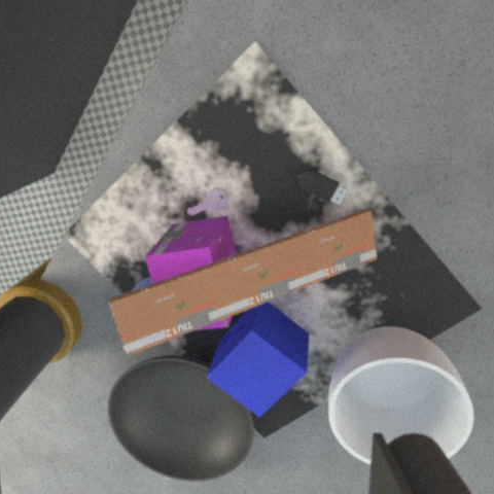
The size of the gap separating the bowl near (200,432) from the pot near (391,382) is 0.077 metres.
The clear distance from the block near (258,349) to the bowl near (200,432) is 0.007 metres.
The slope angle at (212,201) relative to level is 1°.
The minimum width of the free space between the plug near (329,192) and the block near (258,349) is 0.111 metres.
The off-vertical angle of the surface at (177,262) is 90°.
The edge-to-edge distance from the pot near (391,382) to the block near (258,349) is 0.025 metres.
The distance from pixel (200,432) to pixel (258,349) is 0.174 metres.
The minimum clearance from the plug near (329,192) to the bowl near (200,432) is 0.186 metres.
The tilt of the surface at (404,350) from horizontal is 89°.
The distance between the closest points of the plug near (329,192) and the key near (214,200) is 0.064 metres.
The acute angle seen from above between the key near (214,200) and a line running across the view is 36°.
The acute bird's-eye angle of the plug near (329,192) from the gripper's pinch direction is 24°.
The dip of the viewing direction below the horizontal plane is 67°.
